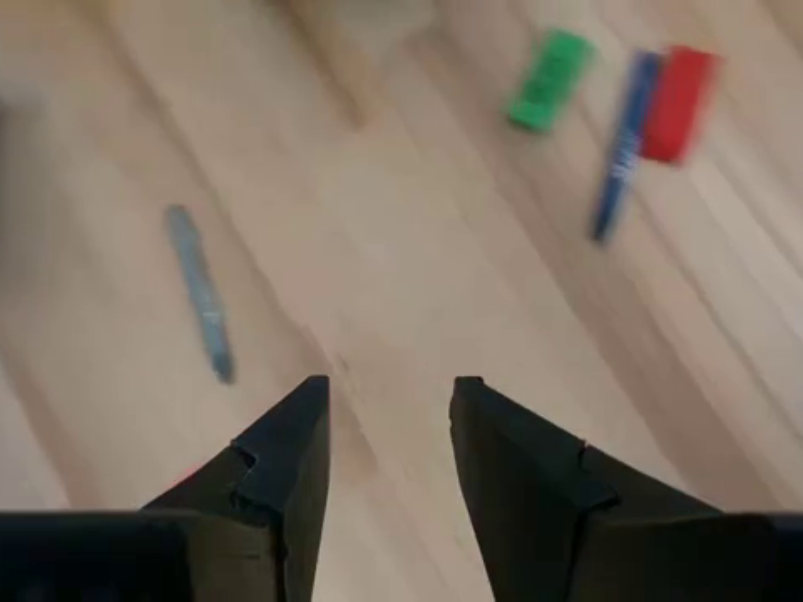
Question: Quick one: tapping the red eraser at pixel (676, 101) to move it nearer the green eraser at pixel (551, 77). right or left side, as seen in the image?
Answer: right

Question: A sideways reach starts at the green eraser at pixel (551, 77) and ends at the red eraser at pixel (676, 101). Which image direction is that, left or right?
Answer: right

